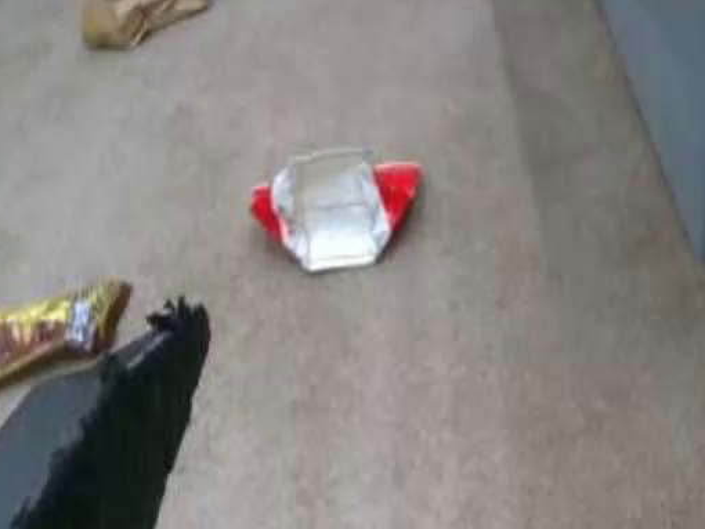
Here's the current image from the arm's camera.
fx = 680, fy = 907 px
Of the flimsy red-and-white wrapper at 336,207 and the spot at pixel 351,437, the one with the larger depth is the flimsy red-and-white wrapper at 336,207.
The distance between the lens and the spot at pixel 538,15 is 78.8 cm.
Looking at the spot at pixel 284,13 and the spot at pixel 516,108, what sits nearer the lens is the spot at pixel 516,108.
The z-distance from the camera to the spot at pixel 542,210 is 59.1 cm.
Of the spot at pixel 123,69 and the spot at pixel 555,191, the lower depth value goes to the spot at pixel 555,191.
